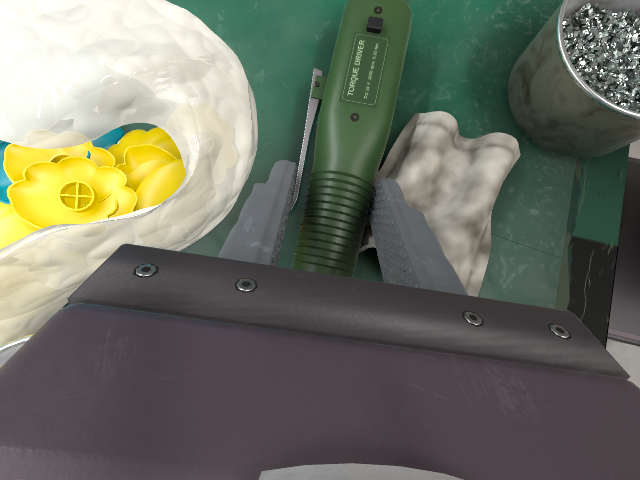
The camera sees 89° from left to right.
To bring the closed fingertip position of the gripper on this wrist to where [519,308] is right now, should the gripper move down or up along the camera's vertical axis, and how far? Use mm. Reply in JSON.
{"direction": "down", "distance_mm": 45}

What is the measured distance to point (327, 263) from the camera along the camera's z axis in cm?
16.2

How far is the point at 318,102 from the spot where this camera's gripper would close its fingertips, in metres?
0.052

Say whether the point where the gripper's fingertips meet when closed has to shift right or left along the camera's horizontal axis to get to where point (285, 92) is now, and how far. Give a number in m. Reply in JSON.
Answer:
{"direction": "left", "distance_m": 0.030}

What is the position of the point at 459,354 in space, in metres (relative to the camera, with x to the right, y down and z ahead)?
(0.027, 0.022, 0.064)

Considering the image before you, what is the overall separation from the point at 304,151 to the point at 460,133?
0.332 feet

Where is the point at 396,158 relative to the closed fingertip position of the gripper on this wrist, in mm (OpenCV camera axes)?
(39, -21, 15)

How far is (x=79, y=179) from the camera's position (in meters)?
0.180

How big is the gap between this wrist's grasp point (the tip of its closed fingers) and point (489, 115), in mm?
114

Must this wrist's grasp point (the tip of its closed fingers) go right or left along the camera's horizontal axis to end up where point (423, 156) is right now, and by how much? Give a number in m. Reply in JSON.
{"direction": "right", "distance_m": 0.051}

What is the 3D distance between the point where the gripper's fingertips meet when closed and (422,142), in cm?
5.8

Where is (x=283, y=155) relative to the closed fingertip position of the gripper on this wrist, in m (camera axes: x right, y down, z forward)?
(-0.031, -0.025, 0.024)

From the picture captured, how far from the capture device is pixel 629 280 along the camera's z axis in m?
0.681

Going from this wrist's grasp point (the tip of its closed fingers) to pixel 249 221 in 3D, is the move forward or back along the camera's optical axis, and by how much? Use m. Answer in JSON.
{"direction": "back", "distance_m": 0.070}

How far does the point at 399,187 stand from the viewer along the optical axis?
0.170 m

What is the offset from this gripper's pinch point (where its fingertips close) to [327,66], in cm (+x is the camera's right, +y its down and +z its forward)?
(-0.3, -8.6, 3.2)

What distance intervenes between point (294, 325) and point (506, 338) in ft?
0.148

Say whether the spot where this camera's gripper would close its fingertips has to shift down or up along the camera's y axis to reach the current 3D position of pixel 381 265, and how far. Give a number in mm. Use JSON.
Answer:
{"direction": "down", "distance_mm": 39}

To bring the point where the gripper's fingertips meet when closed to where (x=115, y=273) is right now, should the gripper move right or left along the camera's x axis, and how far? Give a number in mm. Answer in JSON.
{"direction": "left", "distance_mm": 49}

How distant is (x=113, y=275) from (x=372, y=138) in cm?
13.9
